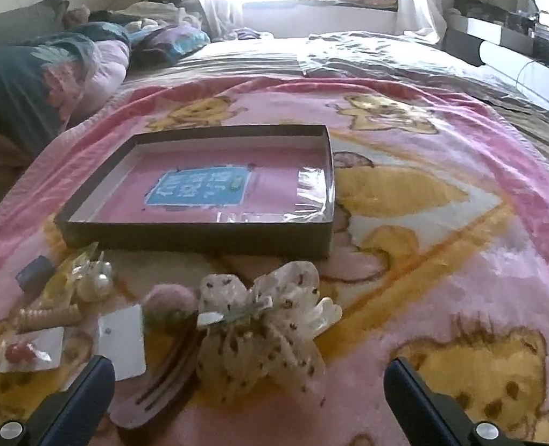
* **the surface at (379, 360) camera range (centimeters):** 21
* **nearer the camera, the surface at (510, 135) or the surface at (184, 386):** surface at (184, 386)
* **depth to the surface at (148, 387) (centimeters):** 19
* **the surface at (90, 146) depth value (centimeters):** 58
